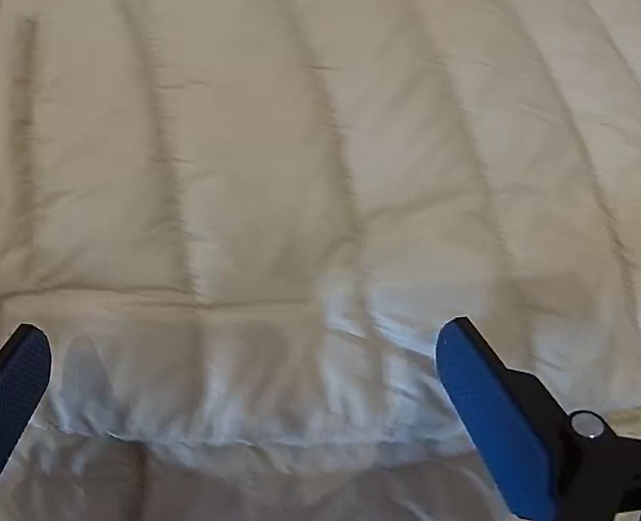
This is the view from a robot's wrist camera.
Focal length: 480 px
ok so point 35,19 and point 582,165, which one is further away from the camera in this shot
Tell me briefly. Comparing point 582,165 and point 35,19, the more distant object is point 582,165.
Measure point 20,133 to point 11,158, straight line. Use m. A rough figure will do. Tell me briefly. The direct distance between point 20,133 and point 11,158 works out to 0.01 meters.
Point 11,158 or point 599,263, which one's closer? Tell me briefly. Of point 599,263 and point 11,158, the lower depth value goes to point 11,158.
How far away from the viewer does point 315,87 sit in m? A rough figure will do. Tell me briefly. Seen from the camera, point 315,87 lies at a depth of 0.15 meters.
